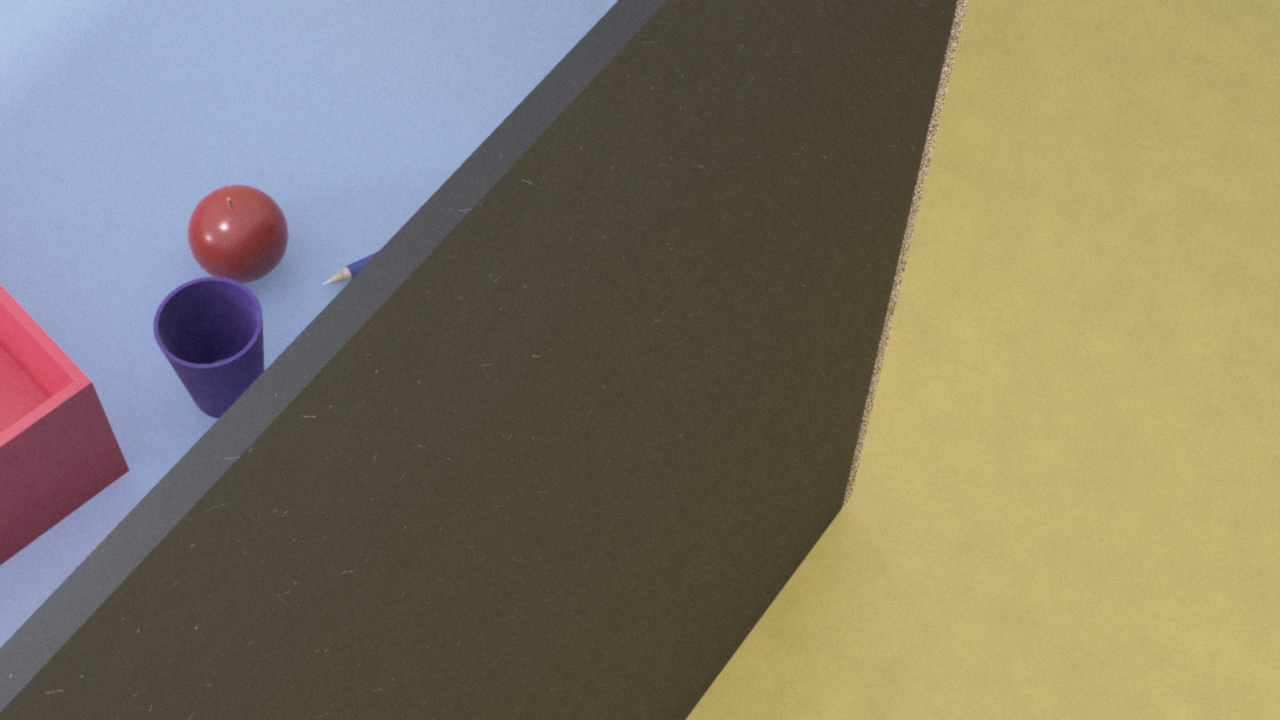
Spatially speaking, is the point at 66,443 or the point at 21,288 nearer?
the point at 66,443

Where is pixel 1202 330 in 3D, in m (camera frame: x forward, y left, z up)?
(2.323, -0.656, 0.034)

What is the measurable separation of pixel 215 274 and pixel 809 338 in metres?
0.497

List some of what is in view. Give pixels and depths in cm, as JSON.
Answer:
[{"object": "cup", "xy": [212, 336], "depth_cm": 140.0}]

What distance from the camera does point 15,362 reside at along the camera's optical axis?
141.8 centimetres

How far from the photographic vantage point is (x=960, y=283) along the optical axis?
2.352 meters

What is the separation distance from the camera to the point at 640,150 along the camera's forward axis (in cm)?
108.6

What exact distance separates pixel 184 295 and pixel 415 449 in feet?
1.270

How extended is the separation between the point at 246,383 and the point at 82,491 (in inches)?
5.19

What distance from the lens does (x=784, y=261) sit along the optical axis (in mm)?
1455

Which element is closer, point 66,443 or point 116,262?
point 66,443

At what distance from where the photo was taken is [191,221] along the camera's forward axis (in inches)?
56.11

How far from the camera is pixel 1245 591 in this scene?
7.054ft

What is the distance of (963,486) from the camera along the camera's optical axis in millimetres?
2211

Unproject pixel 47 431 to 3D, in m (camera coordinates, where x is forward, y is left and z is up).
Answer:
(1.276, 0.379, -0.046)

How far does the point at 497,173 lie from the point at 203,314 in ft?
1.625

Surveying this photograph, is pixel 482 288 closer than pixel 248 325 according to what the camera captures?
Yes

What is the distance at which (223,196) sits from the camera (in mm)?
1421
